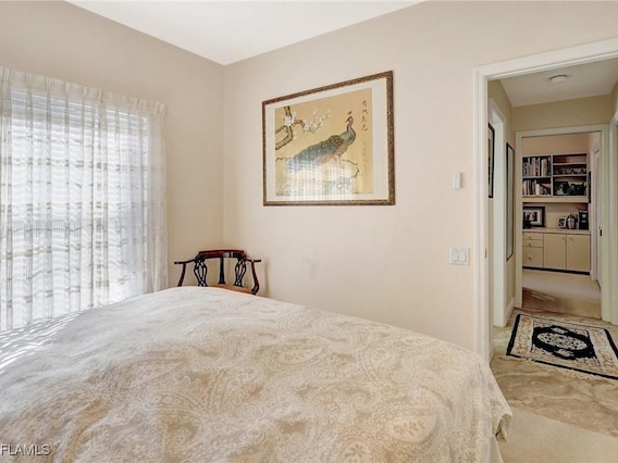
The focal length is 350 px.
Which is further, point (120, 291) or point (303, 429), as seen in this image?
point (120, 291)

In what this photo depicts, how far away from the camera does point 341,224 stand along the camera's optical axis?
2824mm

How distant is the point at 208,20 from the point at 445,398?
285 cm

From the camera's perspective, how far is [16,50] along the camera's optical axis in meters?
2.21

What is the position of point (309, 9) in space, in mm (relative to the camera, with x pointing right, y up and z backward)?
(7, 1562, -2494)

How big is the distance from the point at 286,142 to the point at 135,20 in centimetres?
141

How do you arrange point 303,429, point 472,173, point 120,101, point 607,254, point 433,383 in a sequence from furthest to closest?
1. point 607,254
2. point 120,101
3. point 472,173
4. point 433,383
5. point 303,429

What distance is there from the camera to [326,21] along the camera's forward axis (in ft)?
8.73

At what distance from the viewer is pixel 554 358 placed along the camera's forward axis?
2940 millimetres

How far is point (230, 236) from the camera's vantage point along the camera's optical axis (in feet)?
11.7

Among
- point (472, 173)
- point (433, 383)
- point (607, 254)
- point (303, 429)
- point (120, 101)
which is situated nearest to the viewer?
point (303, 429)

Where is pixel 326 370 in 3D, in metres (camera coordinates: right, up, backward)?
(0.06, -0.44, -1.13)

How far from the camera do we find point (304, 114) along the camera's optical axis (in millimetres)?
2984

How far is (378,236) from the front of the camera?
264 centimetres

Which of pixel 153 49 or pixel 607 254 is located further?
pixel 607 254

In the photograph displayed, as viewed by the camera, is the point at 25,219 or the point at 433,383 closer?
the point at 433,383

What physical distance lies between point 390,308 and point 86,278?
2.17 m

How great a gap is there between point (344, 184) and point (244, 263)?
4.16ft

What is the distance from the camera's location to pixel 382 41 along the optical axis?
2.56m

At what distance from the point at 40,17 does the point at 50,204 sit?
118 centimetres

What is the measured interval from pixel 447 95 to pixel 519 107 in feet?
8.87

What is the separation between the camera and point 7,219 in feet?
7.13

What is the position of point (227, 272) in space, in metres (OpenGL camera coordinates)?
(-0.80, -0.41, -3.57)
